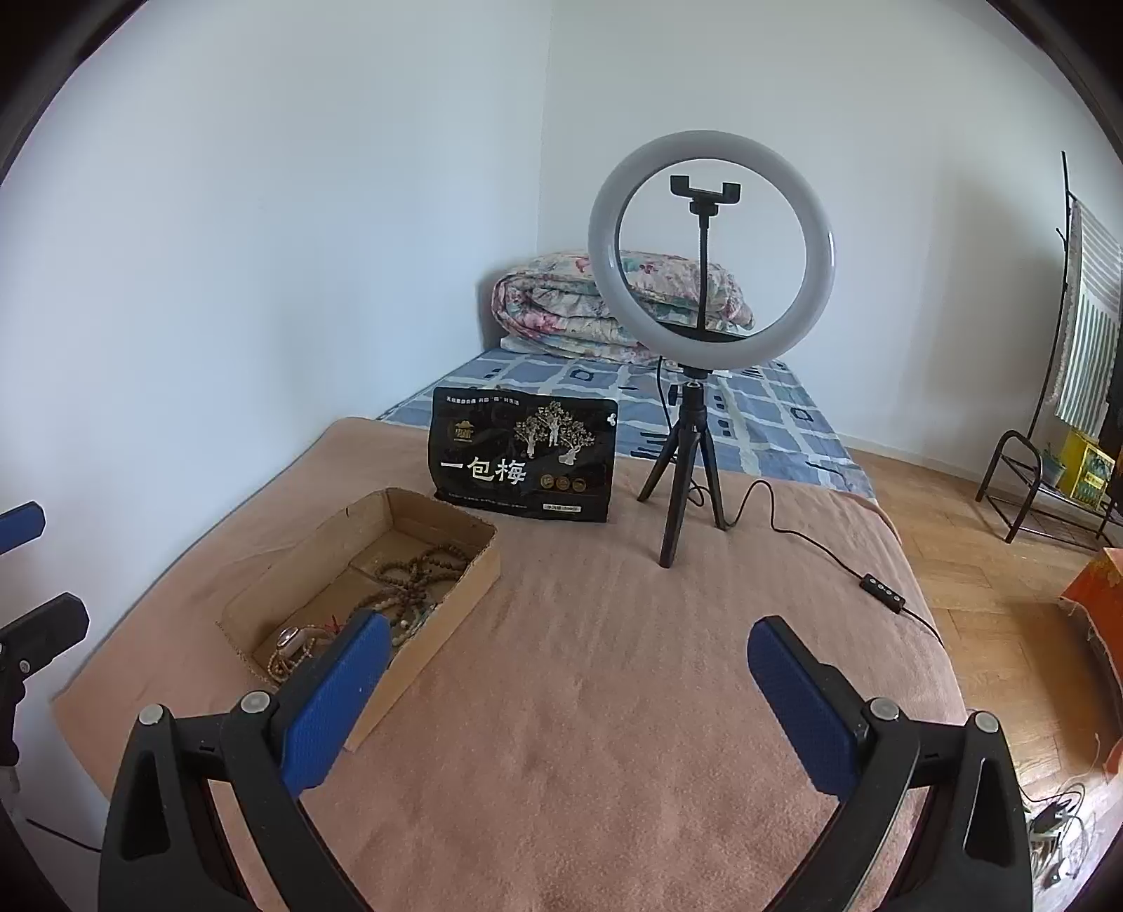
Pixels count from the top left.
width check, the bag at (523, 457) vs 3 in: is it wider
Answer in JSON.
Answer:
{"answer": true}
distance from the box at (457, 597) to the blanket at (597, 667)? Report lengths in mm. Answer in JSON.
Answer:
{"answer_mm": 138}
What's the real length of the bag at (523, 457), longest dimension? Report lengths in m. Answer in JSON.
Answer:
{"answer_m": 0.236}
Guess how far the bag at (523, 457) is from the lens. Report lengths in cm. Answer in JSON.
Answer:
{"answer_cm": 52.8}
